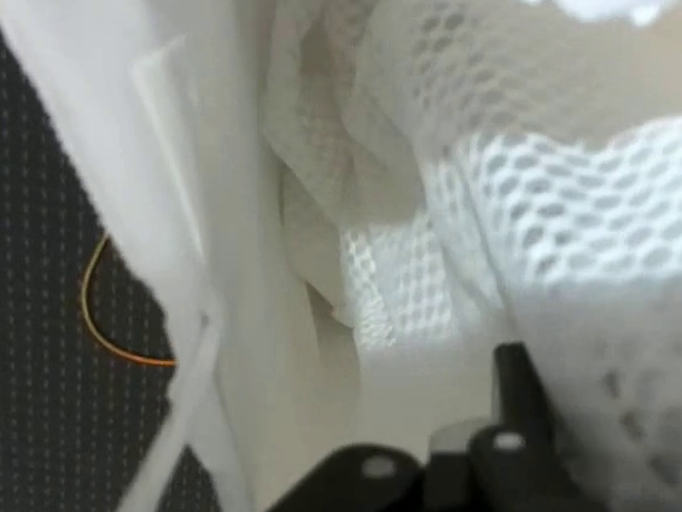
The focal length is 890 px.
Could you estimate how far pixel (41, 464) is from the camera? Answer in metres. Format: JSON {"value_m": 1.524}
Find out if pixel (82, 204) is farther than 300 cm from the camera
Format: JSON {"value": false}
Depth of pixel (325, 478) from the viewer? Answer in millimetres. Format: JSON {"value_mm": 117}
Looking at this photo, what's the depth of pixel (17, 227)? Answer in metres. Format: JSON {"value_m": 1.359}
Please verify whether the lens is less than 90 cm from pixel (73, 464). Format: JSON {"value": false}
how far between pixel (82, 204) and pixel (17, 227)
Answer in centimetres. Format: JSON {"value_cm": 10.1}
